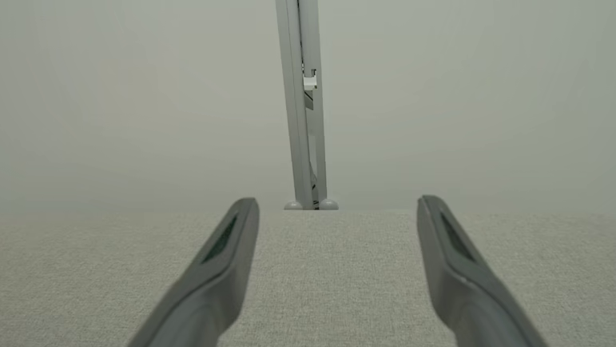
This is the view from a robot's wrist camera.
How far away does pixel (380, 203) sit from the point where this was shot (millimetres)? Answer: 814 millimetres.
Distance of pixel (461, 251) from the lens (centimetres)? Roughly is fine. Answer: 8 centimetres.
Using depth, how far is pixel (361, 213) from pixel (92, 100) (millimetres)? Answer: 591 millimetres.
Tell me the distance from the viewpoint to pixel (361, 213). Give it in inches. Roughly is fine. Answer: 19 inches.
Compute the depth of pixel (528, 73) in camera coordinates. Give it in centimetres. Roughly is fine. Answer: 68 centimetres.
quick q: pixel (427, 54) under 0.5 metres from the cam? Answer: No.
